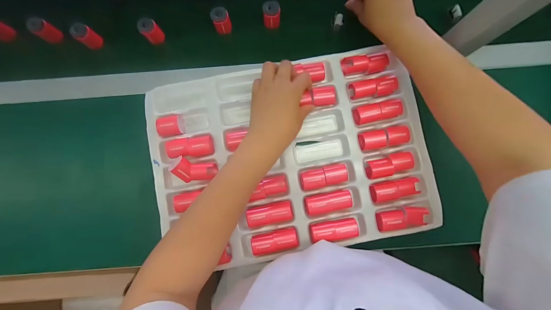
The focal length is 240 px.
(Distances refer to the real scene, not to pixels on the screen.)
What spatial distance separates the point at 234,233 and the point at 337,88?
29.9cm

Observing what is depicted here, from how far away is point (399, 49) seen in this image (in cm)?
37.2

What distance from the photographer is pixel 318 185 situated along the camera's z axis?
385mm

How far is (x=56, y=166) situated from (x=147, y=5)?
378 mm

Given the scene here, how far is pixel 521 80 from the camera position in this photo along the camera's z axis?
0.507 m

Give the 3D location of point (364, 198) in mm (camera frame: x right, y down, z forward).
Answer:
(146, 71, 392)

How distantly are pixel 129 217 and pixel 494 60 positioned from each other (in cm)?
98.6

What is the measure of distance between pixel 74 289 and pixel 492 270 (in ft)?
2.861

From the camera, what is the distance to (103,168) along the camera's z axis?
0.590 m

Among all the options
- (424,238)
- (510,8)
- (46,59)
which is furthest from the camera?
(46,59)

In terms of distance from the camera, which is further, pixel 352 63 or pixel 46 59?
pixel 46 59

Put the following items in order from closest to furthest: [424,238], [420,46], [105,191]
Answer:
[420,46] → [424,238] → [105,191]

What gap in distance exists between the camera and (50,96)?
1.388ft

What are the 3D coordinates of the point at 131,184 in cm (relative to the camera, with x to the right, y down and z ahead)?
(-39.9, 8.2, 66.1)

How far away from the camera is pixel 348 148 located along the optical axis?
1.318 ft

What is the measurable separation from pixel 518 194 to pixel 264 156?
0.267 m

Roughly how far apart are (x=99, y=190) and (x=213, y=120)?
391 mm

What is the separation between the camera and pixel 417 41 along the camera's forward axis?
35.5 cm

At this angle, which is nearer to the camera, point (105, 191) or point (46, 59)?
point (46, 59)

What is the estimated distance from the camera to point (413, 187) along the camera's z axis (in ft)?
1.235

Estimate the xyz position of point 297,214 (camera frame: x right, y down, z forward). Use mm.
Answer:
(36, 97, 391)

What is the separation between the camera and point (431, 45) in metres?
0.344

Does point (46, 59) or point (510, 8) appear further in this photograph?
point (46, 59)
